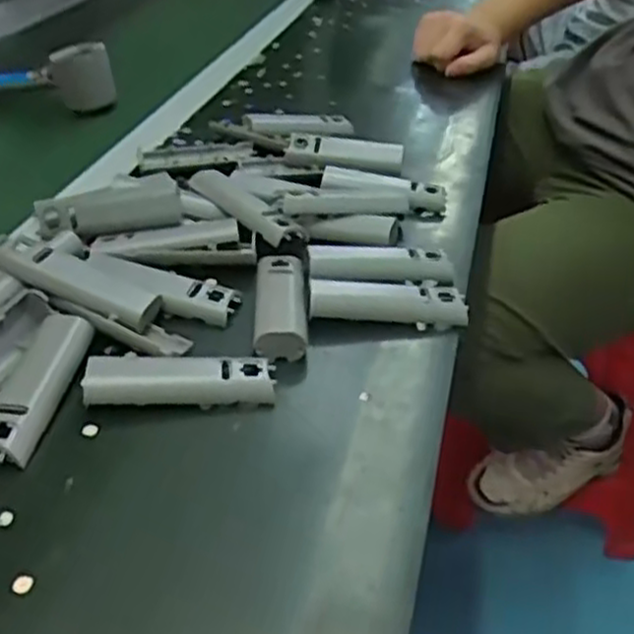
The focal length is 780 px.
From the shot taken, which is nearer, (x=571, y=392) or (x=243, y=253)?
(x=243, y=253)

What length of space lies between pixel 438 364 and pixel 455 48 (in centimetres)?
54.1

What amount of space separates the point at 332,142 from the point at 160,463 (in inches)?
15.78

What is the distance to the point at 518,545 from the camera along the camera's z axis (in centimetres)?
138.6

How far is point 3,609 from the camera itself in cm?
34.3

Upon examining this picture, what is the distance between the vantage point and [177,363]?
45.5 centimetres

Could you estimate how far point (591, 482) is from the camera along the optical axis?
4.156ft

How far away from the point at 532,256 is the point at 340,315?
0.515m

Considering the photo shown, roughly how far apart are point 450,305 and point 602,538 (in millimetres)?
1016

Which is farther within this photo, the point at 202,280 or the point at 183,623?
the point at 202,280

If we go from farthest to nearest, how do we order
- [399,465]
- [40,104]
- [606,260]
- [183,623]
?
[606,260] → [40,104] → [399,465] → [183,623]

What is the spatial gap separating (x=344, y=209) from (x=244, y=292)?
11.9 centimetres

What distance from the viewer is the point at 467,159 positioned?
0.748 metres

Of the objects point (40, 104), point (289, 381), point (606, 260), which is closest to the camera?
point (289, 381)

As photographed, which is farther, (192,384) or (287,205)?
(287,205)

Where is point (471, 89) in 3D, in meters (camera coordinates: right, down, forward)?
(0.188, -0.279, 0.943)

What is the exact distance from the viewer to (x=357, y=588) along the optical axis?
1.196 feet

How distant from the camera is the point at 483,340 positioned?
875 mm

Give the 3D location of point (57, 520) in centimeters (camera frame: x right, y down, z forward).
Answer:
(-12.4, 9.7, 38.3)

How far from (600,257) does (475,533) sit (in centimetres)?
62.5

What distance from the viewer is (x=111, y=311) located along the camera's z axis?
1.588 feet

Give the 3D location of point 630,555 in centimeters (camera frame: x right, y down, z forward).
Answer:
(53.8, 40.9, 135.1)

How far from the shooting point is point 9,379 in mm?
437
